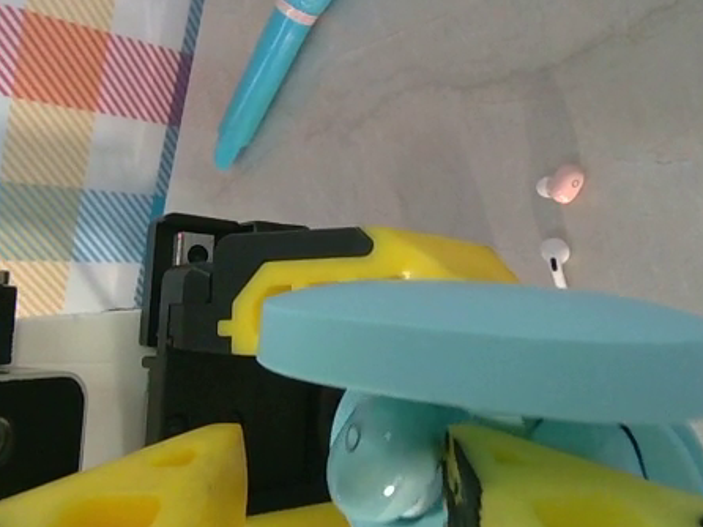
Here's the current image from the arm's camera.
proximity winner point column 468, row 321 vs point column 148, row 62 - point column 468, row 321
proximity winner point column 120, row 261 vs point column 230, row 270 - point column 230, row 270
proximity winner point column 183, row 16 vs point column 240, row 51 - point column 240, row 51
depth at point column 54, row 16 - 61 cm
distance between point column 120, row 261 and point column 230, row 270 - 66 cm
